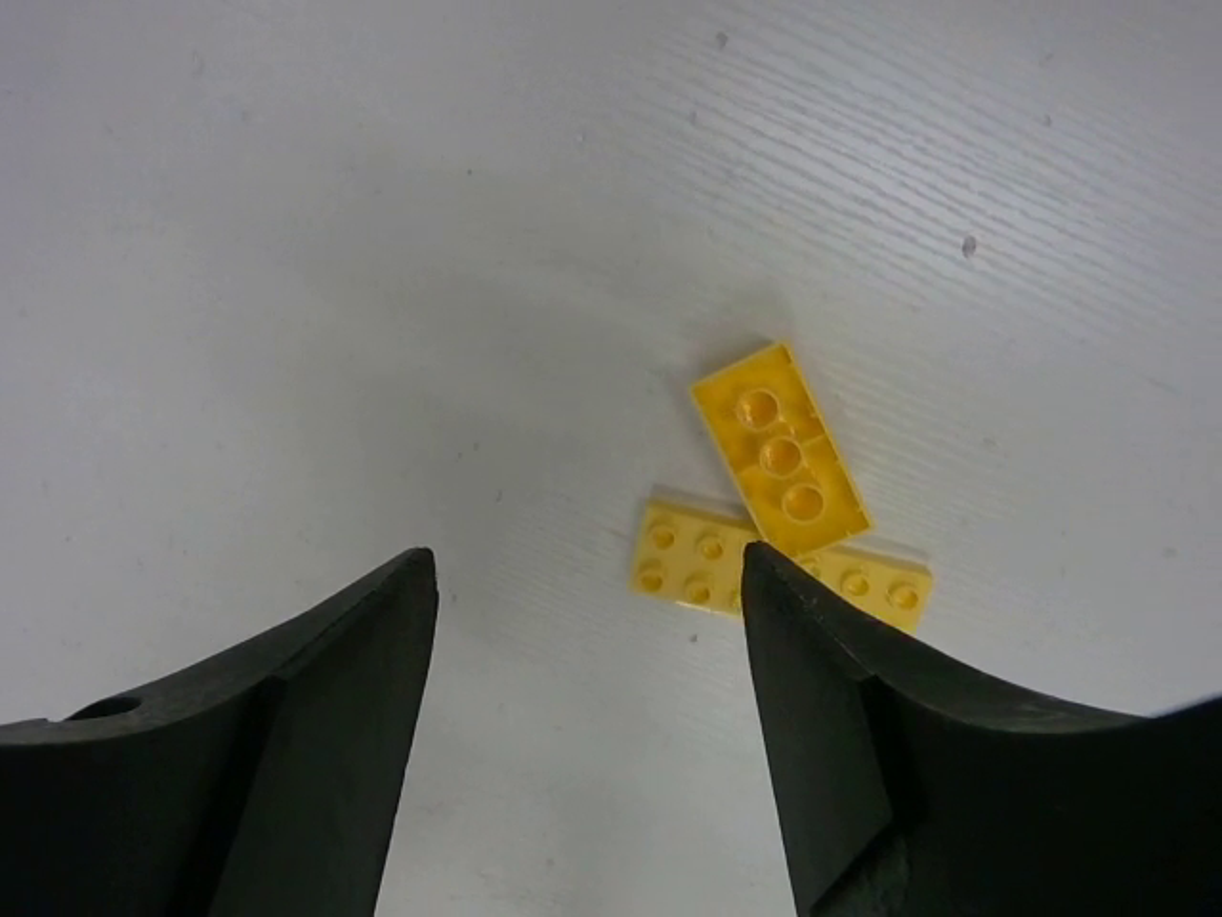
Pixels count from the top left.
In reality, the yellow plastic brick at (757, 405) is 3.0cm wide.
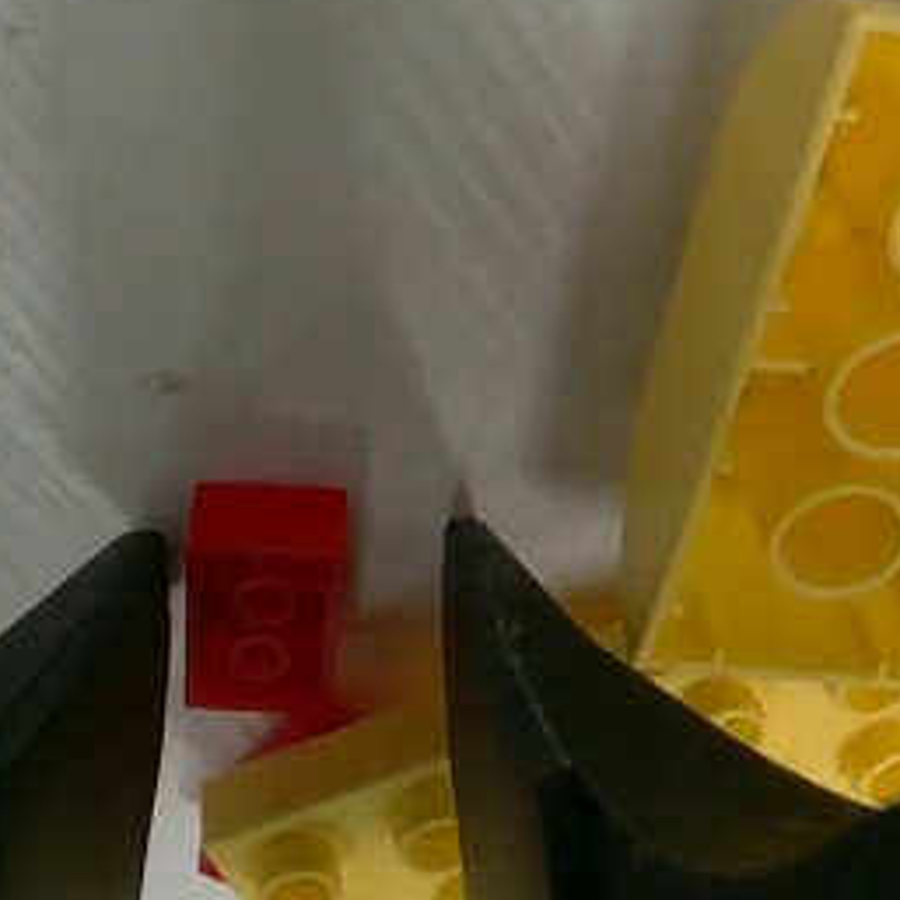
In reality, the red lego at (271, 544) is 1.7cm wide.
